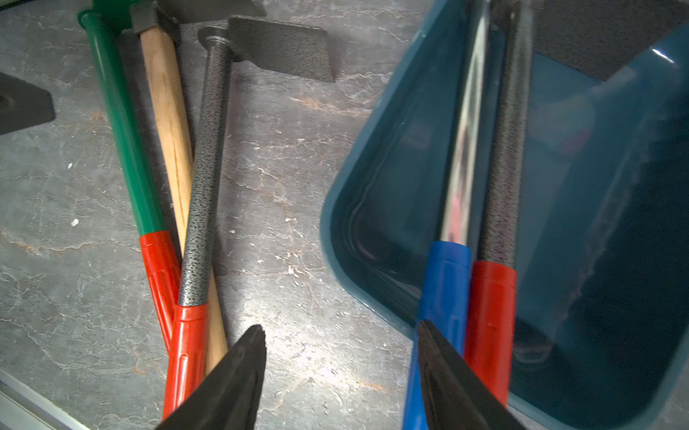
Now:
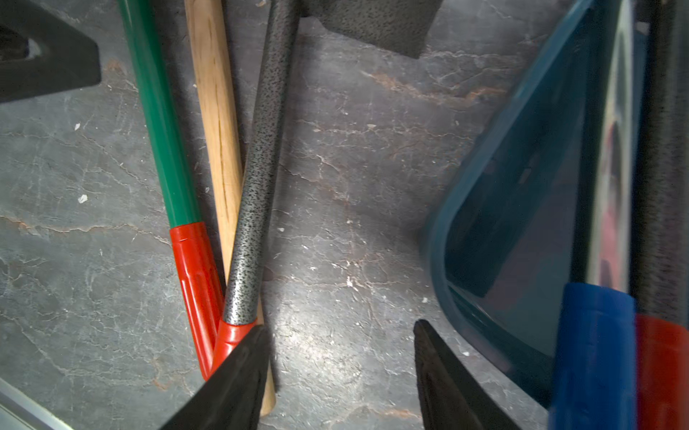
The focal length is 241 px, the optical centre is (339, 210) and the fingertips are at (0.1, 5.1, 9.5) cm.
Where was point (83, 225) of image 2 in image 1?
[75, 243]
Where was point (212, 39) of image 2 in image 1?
[167, 86]
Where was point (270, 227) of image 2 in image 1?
[222, 230]
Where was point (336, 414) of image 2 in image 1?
[286, 385]
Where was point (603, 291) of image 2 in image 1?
[448, 245]
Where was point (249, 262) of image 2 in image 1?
[195, 255]
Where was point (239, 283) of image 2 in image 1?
[188, 273]
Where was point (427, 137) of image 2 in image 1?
[347, 144]
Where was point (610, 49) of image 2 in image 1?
[468, 63]
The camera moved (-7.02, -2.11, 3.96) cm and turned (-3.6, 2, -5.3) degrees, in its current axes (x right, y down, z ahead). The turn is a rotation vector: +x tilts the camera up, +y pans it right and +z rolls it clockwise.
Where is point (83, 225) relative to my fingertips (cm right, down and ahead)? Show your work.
Same point in image 1: (75, 243)
Lens distortion: small
Without the rotation = (75, 243) rotated by (3.6, -2, 5.3) degrees = (55, 203)
Shift in x = 55 − 83 = -28 px
Pixels from centre = 55 − 339 = -284 px
Depth = (focal length × move right − pixels from centre × move ahead) ÷ shift = (241 × (-7.02) − (-284) × 3.96) ÷ (-28) = (-1691.82 − (-1124.64)) ÷ (-28) = -567.18 ÷ (-28) = 20.3 cm
Right of the camera = (x − centre x) × depth ÷ focal length = (83 − 339) × 20.3 ÷ 241 = -21.6 cm
Down from the camera = (y − centre y) × depth ÷ focal length = (225 − 210) × 20.3 ÷ 241 = 1.3 cm
From the fingertips = (right, down, depth) − fingertips = (-21.6, 1.3, 20.3) − (0.1, 5.1, 9.5) = (-21.7, -3.8, 10.8) cm
Would closing now pinch that exact spot? no
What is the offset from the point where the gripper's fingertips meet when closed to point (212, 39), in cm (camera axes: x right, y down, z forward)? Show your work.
Same point in image 1: (167, 86)
Lens distortion: small
Without the rotation = (167, 86) rotated by (3.6, -2, 5.3) degrees = (161, 46)
Shift in x = 161 − 212 = -51 px
Pixels from centre = 161 − 339 = -178 px
Depth = (focal length × move right − pixels from centre × move ahead) ÷ shift = (241 × (-7.02) − (-178) × 3.96) ÷ (-51) = (-1691.82 − (-704.88)) ÷ (-51) = -986.94 ÷ (-51) = 19.4 cm
Right of the camera ≈ -10.2 cm
Down from the camera ≈ -12.8 cm
From the fingertips = (right, down, depth) − fingertips = (-10.2, -12.8, 19.4) − (0.1, 5.1, 9.5) = (-10.3, -17.9, 9.9) cm
Would closing now pinch that exact spot? no
